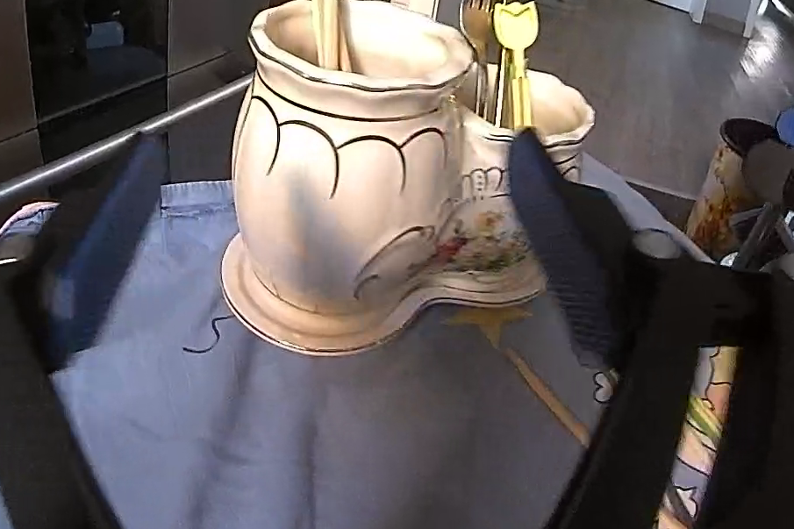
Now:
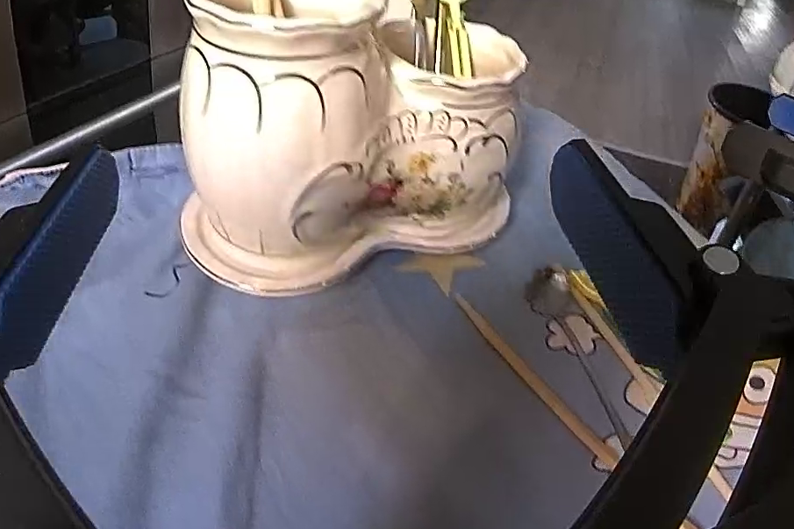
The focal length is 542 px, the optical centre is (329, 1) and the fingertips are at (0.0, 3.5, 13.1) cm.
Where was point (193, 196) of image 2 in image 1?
[235, 242]
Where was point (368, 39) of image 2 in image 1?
[449, 96]
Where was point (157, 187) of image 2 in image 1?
[190, 229]
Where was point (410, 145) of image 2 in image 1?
[479, 203]
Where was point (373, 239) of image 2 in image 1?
[426, 294]
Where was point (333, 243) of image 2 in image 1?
[389, 301]
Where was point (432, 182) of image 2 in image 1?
[495, 240]
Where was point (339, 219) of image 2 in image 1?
[400, 279]
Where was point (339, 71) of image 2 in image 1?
[423, 133]
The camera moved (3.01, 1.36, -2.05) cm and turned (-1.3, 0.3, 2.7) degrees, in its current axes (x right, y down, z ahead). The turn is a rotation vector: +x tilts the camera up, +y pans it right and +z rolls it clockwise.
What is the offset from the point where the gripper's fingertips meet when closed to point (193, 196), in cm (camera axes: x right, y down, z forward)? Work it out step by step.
Same point in image 1: (235, 242)
Lens distortion: significant, but it mostly cancels in the depth
Corrected for the turn = (235, 242) rotated by (1.3, -0.3, -2.7) degrees = (244, 232)
Disparity in x = 244 - 193 = 51 px
Pixels from centre = 244 - 329 = -85 px
Depth = (focal length · move right - pixels from centre · move ahead) / disparity = (542 · 3.01 - (-85) · (-2.05)) / 51 = (1631.42 - 174.25) / 51 = 1457.17 / 51 = 28.6 cm
Right of the camera ≈ -7.7 cm
Down from the camera ≈ 11.0 cm
From the fingertips = (right, down, depth) - fingertips = (-7.7, 11.0, 28.6) - (0.0, 3.5, 13.1) = (-7.7, 7.5, 15.5) cm
Between the fingers? no
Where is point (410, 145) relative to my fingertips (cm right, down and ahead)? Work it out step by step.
Same point in image 1: (479, 203)
Lens distortion: too large to triangulate
Depth ≈ 23.6 cm
Right of the camera ≈ 3.6 cm
Down from the camera ≈ 6.5 cm
From the fingertips = (right, down, depth) - fingertips = (3.6, 6.5, 23.6) - (0.0, 3.5, 13.1) = (3.6, 3.0, 10.5) cm
Between the fingers? no
